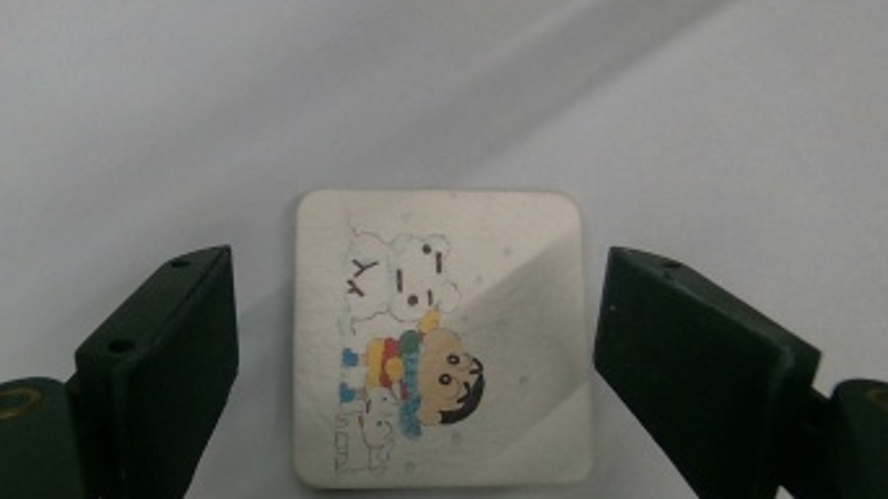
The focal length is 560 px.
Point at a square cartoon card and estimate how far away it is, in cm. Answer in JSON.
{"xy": [445, 388], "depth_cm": 11.0}
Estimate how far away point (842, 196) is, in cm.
12.4
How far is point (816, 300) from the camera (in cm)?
12.0
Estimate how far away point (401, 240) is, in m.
0.113
